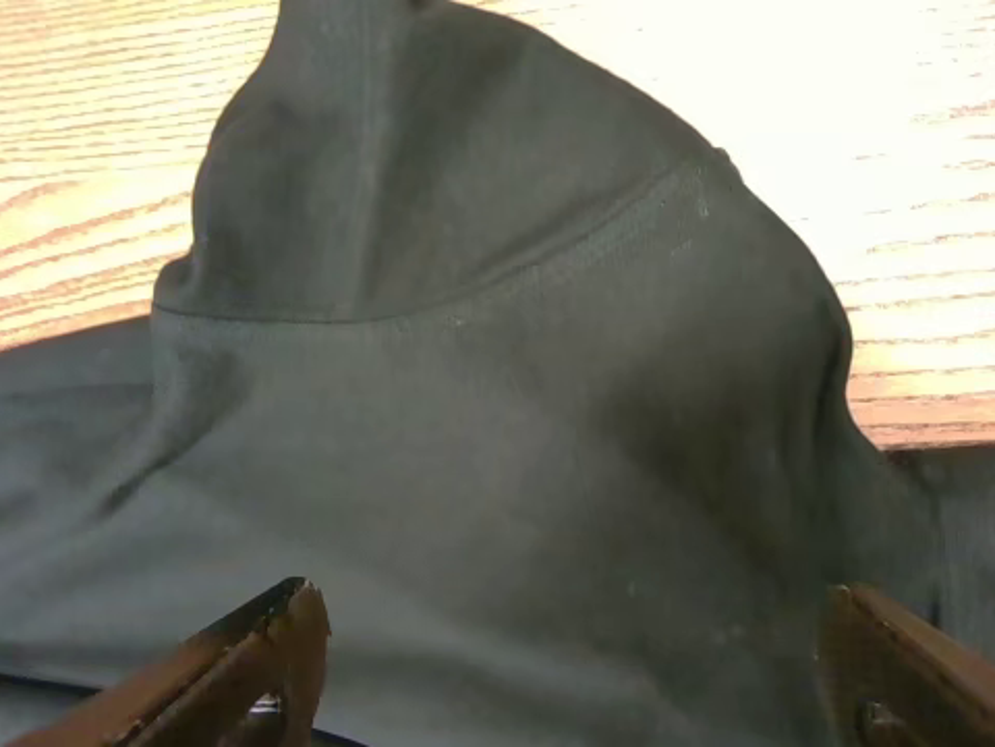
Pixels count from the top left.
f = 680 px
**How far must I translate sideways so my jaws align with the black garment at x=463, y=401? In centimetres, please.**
3.9cm to the left

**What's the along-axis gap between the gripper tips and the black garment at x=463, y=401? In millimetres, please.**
145mm

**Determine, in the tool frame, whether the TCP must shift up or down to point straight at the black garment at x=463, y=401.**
down

